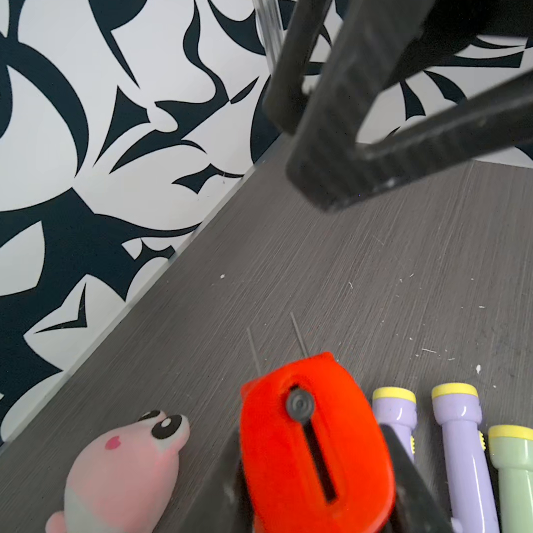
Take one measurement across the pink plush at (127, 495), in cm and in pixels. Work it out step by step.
Actual size ≈ 9.3 cm
Endpoints: (70, 470), (162, 511)
Size in the image = √((162 − 70)² + (511 − 470)²) = 101 px
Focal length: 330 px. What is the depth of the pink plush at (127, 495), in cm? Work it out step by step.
Distance from the camera = focal length × actual size ÷ size in the image = 330 × 9.3 ÷ 101 = 30.4 cm
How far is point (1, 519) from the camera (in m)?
0.381
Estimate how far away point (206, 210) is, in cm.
69.1
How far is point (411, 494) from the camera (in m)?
0.070
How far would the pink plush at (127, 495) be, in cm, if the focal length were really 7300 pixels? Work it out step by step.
Distance from the camera = focal length × actual size ÷ size in the image = 7300 × 9.3 ÷ 101 = 672.2 cm
